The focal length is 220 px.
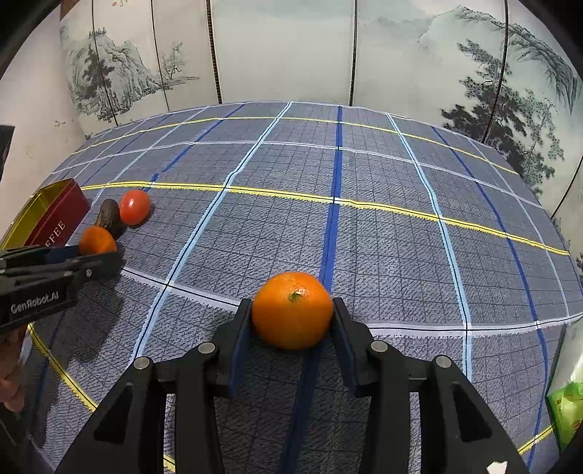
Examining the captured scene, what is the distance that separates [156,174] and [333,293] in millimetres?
254

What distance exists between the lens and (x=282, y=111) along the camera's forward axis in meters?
0.36

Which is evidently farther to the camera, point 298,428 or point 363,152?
point 363,152

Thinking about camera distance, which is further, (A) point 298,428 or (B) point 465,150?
(B) point 465,150

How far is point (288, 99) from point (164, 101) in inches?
29.67

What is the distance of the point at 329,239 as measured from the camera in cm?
16.1

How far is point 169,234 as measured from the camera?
169mm

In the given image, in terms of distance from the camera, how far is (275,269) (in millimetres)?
146

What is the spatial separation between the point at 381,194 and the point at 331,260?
0.09m

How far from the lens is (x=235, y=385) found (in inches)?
2.53

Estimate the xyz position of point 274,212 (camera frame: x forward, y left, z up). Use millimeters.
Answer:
(180, 12, 28)

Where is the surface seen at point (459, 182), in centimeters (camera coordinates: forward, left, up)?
(21.8, -21.9, 8.3)

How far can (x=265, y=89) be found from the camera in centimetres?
66.4

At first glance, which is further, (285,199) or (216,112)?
(216,112)

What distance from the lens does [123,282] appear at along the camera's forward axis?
0.14 meters

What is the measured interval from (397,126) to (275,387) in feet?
1.39

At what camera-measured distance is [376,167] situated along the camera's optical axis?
22.7 cm

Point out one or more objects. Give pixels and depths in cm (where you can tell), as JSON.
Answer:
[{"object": "blue-grey checked tablecloth", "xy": [364, 226], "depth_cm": 16.8}, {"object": "green packet", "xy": [566, 408]}, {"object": "tomato", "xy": [134, 206], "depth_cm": 16.4}, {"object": "brown fruit", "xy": [109, 215], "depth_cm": 15.3}, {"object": "tin", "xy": [50, 215]}]
